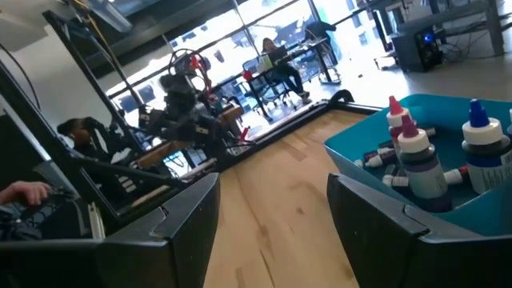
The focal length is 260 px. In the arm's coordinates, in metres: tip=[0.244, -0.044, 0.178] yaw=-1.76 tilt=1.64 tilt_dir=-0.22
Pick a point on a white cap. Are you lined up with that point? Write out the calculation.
White cap: at (486, 135)
Going straight down, the gripper lands: below the image
Offset right in the image ~ 0.166 m
Offset up in the image ~ 0.126 m
Image right, in the arm's axes = (cos(yaw), sin(yaw)) = (cos(-1.76), sin(-1.76)) = (-0.188, -0.982)
Image up, in the arm's axes = (-sin(yaw), cos(yaw)) = (0.982, -0.188)
Move = offset right * image right + offset up * image up = 0.166 * (-0.188, -0.982) + 0.126 * (0.982, -0.188) = (0.093, -0.187) m
Goal = tip + move = (0.244, -0.044) + (0.093, -0.187) = (0.337, -0.231) m
Distance to move = sqrt(0.093**2 + (-0.187)**2) = 0.209 m
Lined up (within 0.02 m)? 0.209 >= 0.02, so no
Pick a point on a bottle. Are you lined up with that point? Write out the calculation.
Bottle: at (418, 155)
Going straight down, the gripper lands: below the image
Offset right in the image ~ 0.120 m
Offset up in the image ~ 0.158 m
Image right, in the arm's axes = (cos(yaw), sin(yaw)) = (cos(-1.76), sin(-1.76)) = (-0.188, -0.982)
Image up, in the arm's axes = (-sin(yaw), cos(yaw)) = (0.982, -0.188)
Move = offset right * image right + offset up * image up = 0.120 * (-0.188, -0.982) + 0.158 * (0.982, -0.188) = (0.133, -0.148) m
Goal = tip + move = (0.244, -0.044) + (0.133, -0.148) = (0.377, -0.192) m
Distance to move = sqrt(0.133**2 + (-0.148)**2) = 0.199 m
Lined up (within 0.02 m)? 0.199 >= 0.02, so no
